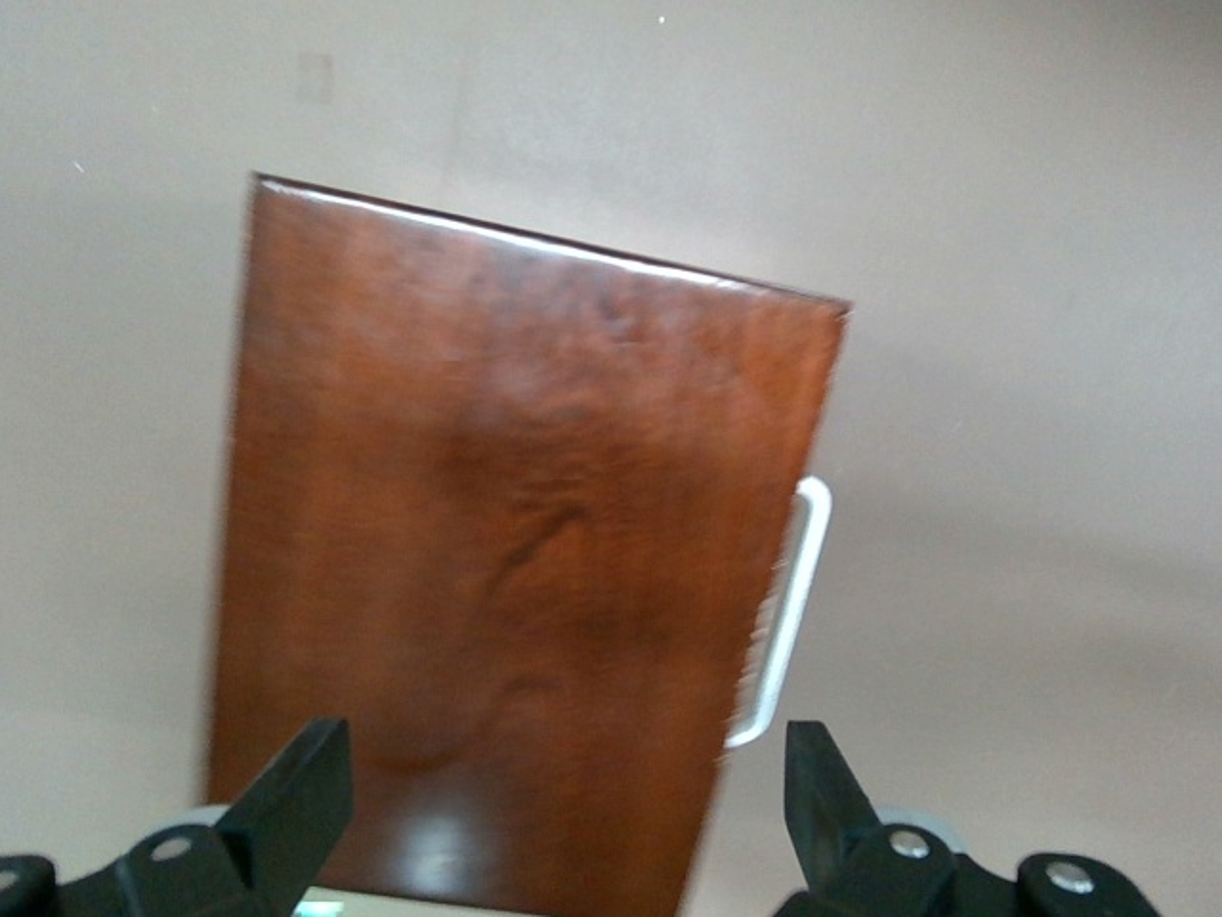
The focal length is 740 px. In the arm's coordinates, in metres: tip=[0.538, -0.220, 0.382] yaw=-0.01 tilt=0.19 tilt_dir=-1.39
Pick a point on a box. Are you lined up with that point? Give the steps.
Box: pixel (514, 514)
Going straight down, the gripper lands at: (579, 498)
Offset right in the image ≈ -0.030 m
Offset up in the image ≈ -0.007 m
Image right, in the arm's axes = (cos(yaw), sin(yaw)) = (cos(-0.01), sin(-0.01)) = (1.000, -0.010)
Image up, in the arm's axes = (-sin(yaw), cos(yaw)) = (0.010, 1.000)
Move = offset right · image right + offset up · image up = -0.030 · (1.000, -0.010) + (-0.007) · (0.010, 1.000) = (-0.030, -0.007) m
New position = tip + move = (0.538, -0.220) + (-0.030, -0.007) = (0.508, -0.227) m
Distance to move = √((-0.030)² + (-0.007)²) = 0.031 m
Lined up (within 0.02 m)? 0.031 ≥ 0.02, so no
